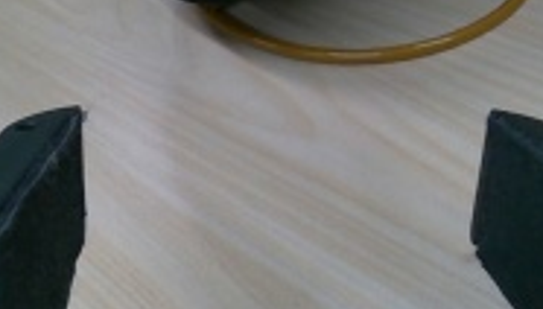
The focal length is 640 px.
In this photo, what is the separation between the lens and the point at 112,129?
0.23m

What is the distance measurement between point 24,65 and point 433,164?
16.5 cm

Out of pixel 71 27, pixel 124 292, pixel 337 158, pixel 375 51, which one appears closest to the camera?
pixel 124 292

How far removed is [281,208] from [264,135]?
0.03 m

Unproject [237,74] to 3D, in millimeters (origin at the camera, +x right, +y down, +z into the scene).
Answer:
(-13, -31, 241)

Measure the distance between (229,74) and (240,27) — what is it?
0.079 ft

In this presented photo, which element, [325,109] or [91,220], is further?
[325,109]

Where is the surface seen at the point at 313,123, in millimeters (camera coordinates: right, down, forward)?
(14, -11, 223)

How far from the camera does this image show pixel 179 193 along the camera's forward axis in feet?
0.69

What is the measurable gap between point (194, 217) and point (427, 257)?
0.234ft

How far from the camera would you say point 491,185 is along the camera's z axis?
10.2 cm

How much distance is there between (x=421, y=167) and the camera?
0.685 ft

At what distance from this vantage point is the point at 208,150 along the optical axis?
22.0 centimetres

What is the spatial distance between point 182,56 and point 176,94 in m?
0.02

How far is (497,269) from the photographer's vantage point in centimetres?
10.2

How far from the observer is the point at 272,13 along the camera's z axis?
0.857 ft

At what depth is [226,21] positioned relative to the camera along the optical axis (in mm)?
256

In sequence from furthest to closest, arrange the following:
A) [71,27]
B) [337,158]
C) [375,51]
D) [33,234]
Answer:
1. [71,27]
2. [375,51]
3. [337,158]
4. [33,234]

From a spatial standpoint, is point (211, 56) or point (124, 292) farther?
point (211, 56)

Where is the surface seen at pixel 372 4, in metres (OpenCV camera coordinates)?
(0.041, -0.062, 0.260)

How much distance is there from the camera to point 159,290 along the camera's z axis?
7.43 inches

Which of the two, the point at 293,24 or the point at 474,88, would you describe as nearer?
the point at 474,88

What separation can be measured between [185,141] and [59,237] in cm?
13.8
